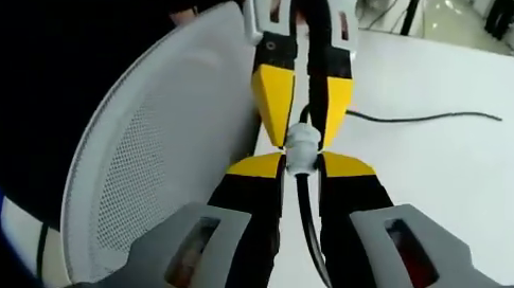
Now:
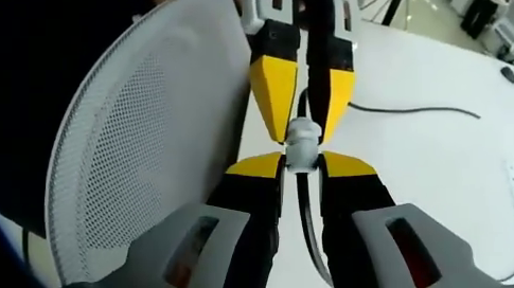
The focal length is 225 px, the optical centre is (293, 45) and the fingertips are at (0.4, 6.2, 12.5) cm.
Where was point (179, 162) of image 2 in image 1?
[194, 169]
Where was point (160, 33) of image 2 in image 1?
[178, 53]
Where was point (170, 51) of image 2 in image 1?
[187, 70]
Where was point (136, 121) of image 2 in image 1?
[154, 133]
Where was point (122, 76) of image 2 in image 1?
[140, 94]
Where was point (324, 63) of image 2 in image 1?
[323, 71]
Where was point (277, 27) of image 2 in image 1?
[274, 38]
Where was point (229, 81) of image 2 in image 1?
[244, 96]
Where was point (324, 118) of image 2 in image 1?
[324, 123]
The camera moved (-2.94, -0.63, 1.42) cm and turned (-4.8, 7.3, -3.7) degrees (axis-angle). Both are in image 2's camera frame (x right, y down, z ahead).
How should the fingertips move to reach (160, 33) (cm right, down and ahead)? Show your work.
Match in image 1: (178, 53)
Lens distortion: too large to triangulate
Estimated depth ~ 22.5 cm
Right of the camera ~ -15.2 cm
Down from the camera ~ -1.4 cm
From the fingertips = (right, down, depth) - fingertips = (-15.2, -1.4, 22.5) - (0.4, 6.2, 12.5) = (-15.6, -7.6, 10.0) cm
Between the fingers? no
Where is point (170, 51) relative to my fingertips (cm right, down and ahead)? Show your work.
Match in image 1: (187, 70)
Lens distortion: too large to triangulate
Estimated depth ~ 23.7 cm
Right of the camera ~ -14.6 cm
Down from the camera ~ 0.7 cm
From the fingertips = (right, down, depth) - fingertips = (-14.6, 0.7, 23.7) - (0.4, 6.2, 12.5) = (-15.0, -5.5, 11.2) cm
Between the fingers? no
